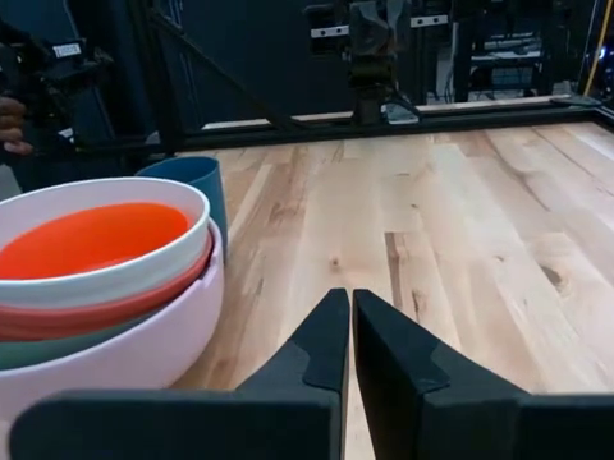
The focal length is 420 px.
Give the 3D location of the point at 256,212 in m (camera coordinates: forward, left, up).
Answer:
(0.521, 0.063, 0.022)

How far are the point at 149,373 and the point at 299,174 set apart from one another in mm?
428

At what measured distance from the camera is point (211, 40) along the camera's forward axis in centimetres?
143.8

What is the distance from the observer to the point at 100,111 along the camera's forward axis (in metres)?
1.545

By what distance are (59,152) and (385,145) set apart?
0.619 meters

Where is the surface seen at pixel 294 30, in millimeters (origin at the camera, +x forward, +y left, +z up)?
(1373, 40, 662)

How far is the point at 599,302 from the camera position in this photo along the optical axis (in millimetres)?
318

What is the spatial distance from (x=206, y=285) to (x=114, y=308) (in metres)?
0.056

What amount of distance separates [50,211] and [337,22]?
40.7cm

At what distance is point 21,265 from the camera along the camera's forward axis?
0.888ft

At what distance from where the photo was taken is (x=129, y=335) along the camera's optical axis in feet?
0.680

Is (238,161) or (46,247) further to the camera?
(238,161)

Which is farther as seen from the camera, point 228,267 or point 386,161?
point 386,161

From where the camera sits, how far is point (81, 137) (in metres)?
0.844

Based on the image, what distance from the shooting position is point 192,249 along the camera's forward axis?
0.800 feet

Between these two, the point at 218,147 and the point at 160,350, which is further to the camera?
the point at 218,147

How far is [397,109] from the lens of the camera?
2.460 ft
